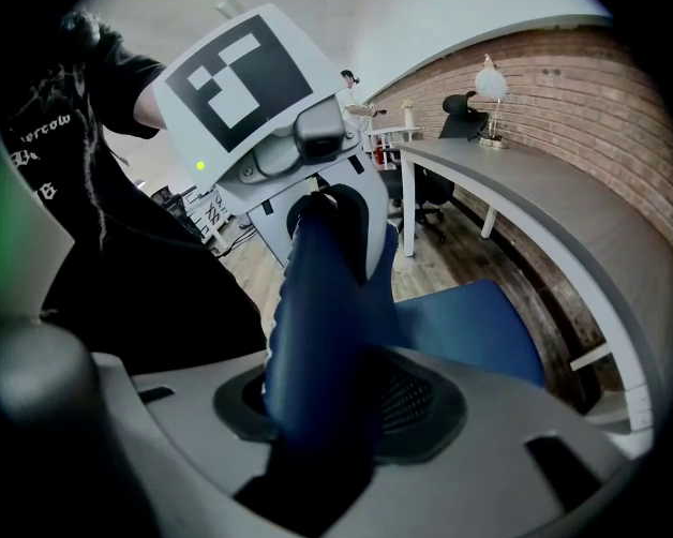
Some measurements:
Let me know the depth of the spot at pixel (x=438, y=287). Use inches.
33.7 in

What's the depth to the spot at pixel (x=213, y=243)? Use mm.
2217 mm

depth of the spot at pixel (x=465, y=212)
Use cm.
120.1 cm

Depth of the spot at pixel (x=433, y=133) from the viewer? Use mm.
1225 mm

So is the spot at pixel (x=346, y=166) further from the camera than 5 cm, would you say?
Yep

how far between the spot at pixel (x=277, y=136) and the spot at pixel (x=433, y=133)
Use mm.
2050 mm

